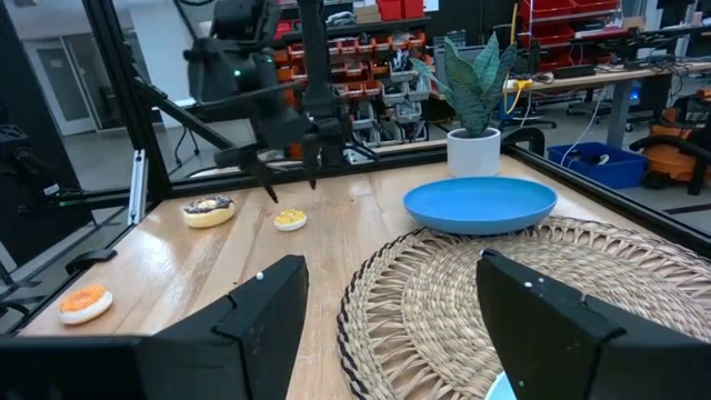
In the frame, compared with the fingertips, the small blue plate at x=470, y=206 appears higher.
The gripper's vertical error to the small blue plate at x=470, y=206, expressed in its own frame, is 0.13 m down.
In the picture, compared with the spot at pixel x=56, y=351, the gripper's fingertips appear higher.
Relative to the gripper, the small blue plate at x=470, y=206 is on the right.
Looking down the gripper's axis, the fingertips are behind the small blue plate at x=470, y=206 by 0.39 m.
